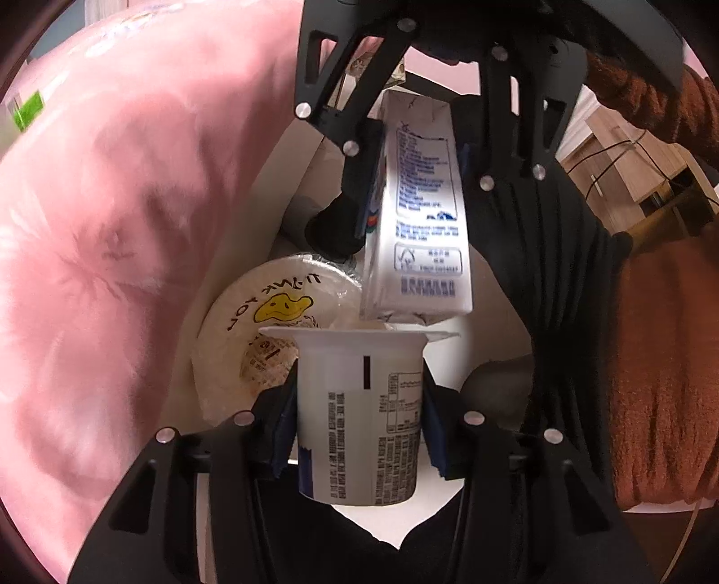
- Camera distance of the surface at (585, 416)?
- 7.8 in.
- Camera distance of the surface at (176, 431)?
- 2.5 in.
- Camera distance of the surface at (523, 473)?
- 2.4 in.
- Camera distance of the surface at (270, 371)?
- 20.9 in.
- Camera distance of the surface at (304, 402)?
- 3.3 in.
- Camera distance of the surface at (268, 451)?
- 2.6 in.
